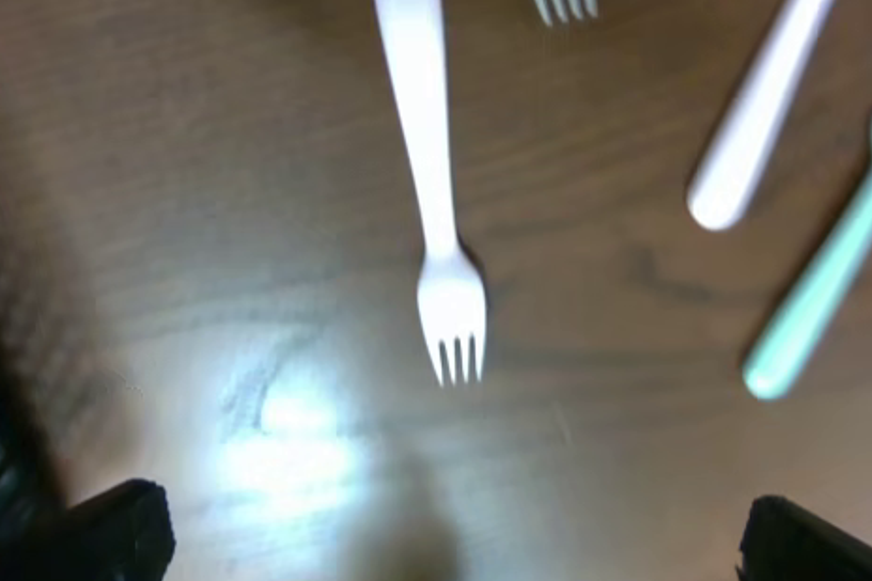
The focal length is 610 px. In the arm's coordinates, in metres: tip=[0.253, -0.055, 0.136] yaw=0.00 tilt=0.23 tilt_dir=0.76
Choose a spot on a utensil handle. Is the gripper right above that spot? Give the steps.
Utensil handle: pixel (743, 145)
Going straight down, the gripper lands at: (389, 299)
Gap right in the image ≈ 0.137 m
Gap up in the image ≈ 0.059 m
Image right, in the arm's axes = (cos(yaw), sin(yaw)) = (cos(0.00), sin(0.00)) = (1.000, 0.000)
Image up, in the arm's axes = (-sin(yaw), cos(yaw)) = (0.000, 1.000)
Move = gap right × image right + gap up × image up = 0.137 × (1.000, 0.000) + 0.059 × (0.000, 1.000) = (0.137, 0.059) m
New position = tip + move = (0.253, -0.055) + (0.137, 0.059) = (0.390, 0.004) m
Distance to move = √(0.137² + 0.059²) = 0.149 m
Lined up (within 0.02 m)? 0.149 ≥ 0.02, so no
